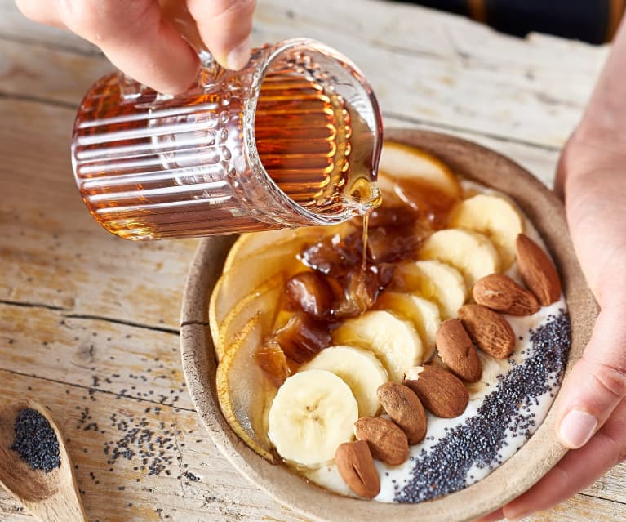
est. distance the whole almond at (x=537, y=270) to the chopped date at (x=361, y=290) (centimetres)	5.8
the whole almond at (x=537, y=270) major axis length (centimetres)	2.5
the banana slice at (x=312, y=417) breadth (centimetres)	3.0
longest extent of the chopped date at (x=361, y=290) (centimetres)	2.6
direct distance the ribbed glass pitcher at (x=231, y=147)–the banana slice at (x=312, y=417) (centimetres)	8.8
